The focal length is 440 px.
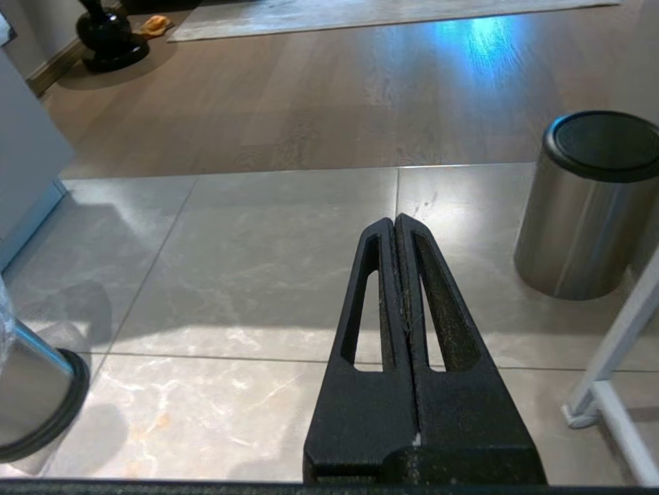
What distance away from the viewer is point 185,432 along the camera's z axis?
80.8cm

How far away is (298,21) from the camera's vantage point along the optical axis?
195.5cm

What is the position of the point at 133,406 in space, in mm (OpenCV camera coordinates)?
(-372, 304, 862)

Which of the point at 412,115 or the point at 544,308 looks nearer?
the point at 544,308

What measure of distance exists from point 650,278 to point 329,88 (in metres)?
1.293

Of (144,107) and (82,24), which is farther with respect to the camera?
(82,24)

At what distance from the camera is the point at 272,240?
3.598 feet

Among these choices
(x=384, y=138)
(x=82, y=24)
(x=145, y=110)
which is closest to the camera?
(x=384, y=138)

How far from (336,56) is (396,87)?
0.349 metres

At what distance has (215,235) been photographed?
113.9cm

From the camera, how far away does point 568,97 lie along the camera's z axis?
51.68 inches

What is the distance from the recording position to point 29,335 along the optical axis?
84.0 centimetres

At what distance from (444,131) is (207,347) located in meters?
0.883

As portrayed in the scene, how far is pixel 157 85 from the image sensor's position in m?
1.745

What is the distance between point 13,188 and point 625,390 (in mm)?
1403

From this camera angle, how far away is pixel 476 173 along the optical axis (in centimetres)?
113.7

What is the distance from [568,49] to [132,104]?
62.77 inches

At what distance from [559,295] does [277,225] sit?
2.195 feet

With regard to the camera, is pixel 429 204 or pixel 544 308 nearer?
pixel 544 308

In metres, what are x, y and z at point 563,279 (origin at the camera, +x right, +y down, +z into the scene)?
(0.455, 0.062, 0.821)

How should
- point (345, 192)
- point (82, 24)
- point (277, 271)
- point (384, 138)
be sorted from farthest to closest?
point (82, 24)
point (384, 138)
point (345, 192)
point (277, 271)

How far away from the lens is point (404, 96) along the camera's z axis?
144.7 centimetres

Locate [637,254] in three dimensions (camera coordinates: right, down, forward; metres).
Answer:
(0.612, 0.014, 0.826)
